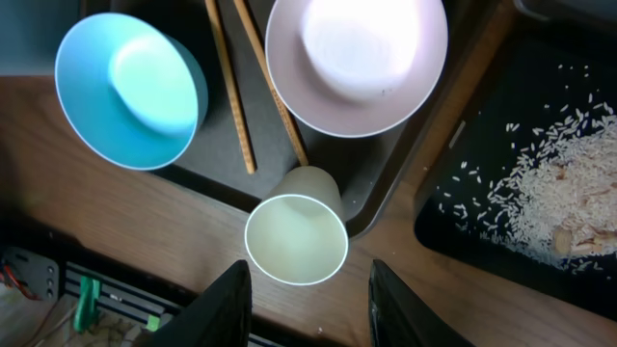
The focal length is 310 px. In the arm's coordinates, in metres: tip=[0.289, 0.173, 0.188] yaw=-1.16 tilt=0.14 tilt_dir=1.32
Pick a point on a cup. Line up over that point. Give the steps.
Cup: at (296, 241)
Spot straight below the gripper: (331, 137)
Gap right in the image ≈ -0.026 m
Gap up in the image ≈ -0.083 m
Image right, in the arm's axes = (cos(yaw), sin(yaw)) = (cos(-1.16), sin(-1.16)) = (0.399, -0.917)
Image up, in the arm's axes = (-sin(yaw), cos(yaw)) = (0.917, 0.399)
Move = gap right · image right + gap up · image up = -0.026 · (0.399, -0.917) + (-0.083) · (0.917, 0.399) = (-0.086, -0.009) m
New position = tip + move = (0.289, 0.173) + (-0.086, -0.009) = (0.203, 0.164) m
Length of the move = √((-0.086)² + (-0.009)²) = 0.086 m
Lined up before moving (within 0.02 m)? 0.086 ≥ 0.02, so no
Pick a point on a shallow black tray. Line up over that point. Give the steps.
Shallow black tray: at (362, 162)
Spot straight below the gripper: (331, 137)
Gap right in the image ≈ 0.028 m
Gap up in the image ≈ -0.022 m
Image right, in the arm's axes = (cos(yaw), sin(yaw)) = (cos(-1.16), sin(-1.16)) = (0.399, -0.917)
Image up, in the arm's axes = (-sin(yaw), cos(yaw)) = (0.917, 0.399)
Move = gap right · image right + gap up · image up = 0.028 · (0.399, -0.917) + (-0.022) · (0.917, 0.399) = (-0.009, -0.034) m
New position = tip + move = (0.289, 0.173) + (-0.009, -0.034) = (0.280, 0.139) m
Length of the move = √((-0.009)² + (-0.034)²) = 0.035 m
Lined up before moving (within 0.02 m)? 0.035 ≥ 0.02, so no
